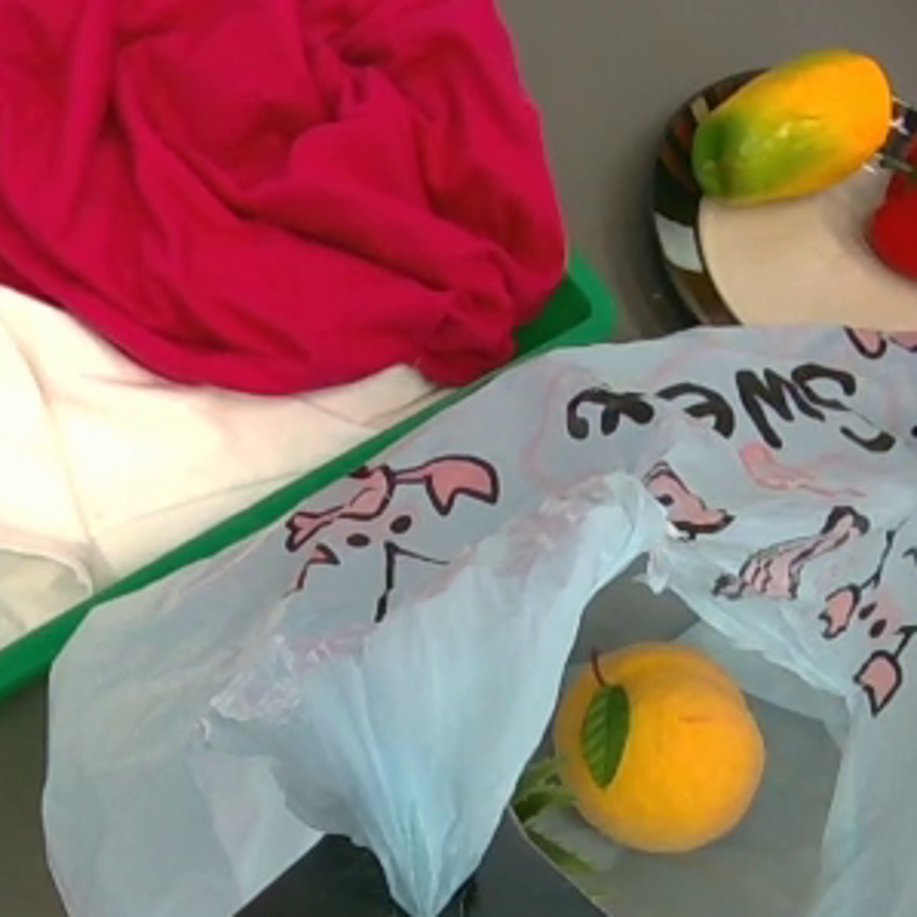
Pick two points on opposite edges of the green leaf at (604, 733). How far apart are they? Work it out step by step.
Actual span: about 3.4 cm
Edge pixels: (593, 778), (616, 686)
Apparent span = sqrt((616 - 593)^2 + (778 - 686)^2) = 95 px
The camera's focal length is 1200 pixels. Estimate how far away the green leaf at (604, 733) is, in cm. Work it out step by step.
Depth = focal length * actual span / apparent span = 1200 * 3.4 / 95 = 42.9 cm
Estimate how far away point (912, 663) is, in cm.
34.2
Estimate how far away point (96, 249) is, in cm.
45.2
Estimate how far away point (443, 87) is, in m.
0.49
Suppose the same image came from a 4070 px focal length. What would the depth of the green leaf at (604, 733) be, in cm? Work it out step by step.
Depth = focal length * actual span / apparent span = 4070 * 3.4 / 95 = 145.7 cm
